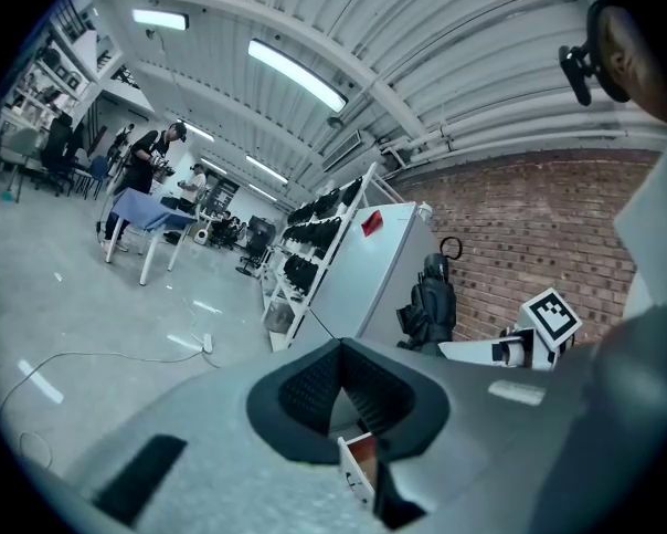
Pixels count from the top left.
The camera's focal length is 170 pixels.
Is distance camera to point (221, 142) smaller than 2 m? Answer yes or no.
No.
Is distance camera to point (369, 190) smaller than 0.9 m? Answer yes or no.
No.
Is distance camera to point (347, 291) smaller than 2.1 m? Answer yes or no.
Yes.
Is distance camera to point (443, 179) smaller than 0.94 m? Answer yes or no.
No.
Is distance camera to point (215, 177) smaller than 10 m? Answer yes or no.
Yes.
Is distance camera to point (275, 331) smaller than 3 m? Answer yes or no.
Yes.
